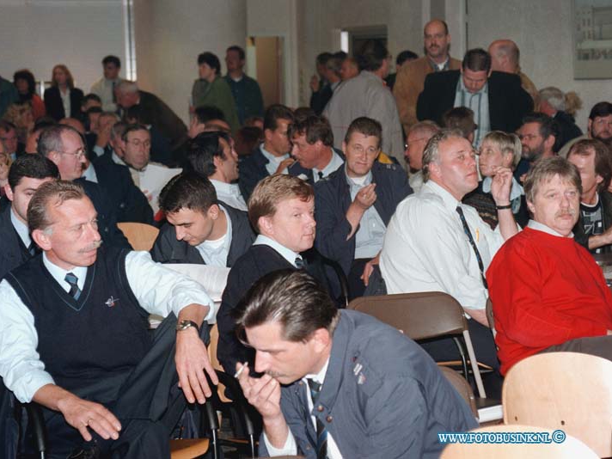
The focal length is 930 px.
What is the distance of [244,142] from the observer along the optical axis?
8.83 m

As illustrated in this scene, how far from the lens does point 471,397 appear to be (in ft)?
8.98

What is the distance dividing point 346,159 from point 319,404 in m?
3.51

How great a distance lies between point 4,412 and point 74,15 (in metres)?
12.0

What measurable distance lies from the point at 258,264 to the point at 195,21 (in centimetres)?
837

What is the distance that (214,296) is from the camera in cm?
388

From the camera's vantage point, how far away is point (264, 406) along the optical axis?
233cm

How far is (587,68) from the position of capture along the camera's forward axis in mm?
9041

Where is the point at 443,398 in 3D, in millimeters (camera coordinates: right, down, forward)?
(327, 403, 2213)

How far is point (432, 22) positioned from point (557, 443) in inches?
248

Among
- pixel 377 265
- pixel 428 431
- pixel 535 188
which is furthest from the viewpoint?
pixel 377 265

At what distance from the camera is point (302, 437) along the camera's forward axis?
2424 millimetres

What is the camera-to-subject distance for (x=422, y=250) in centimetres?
419

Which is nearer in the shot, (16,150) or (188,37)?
(16,150)

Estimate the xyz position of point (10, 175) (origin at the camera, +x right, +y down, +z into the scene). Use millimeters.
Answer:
(-1333, -243, 4171)

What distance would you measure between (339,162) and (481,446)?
4.50 metres

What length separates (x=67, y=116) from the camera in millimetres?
12331

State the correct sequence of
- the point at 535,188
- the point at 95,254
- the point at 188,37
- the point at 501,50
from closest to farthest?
the point at 95,254 → the point at 535,188 → the point at 501,50 → the point at 188,37

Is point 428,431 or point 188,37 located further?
point 188,37

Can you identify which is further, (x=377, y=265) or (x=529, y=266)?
(x=377, y=265)

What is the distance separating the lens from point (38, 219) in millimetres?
3111

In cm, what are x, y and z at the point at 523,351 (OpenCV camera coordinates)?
(83, 47, 355)

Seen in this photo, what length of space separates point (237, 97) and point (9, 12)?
4858 mm
